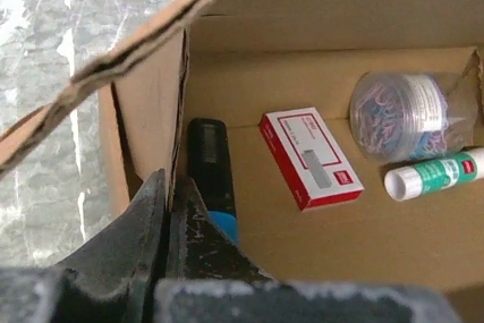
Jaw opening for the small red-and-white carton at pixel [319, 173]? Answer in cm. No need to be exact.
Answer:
4
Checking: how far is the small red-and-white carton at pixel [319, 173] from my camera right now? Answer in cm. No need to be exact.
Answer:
29
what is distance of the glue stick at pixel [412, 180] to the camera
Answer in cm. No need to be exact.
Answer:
30
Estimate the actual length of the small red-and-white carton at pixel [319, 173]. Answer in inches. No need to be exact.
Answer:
3
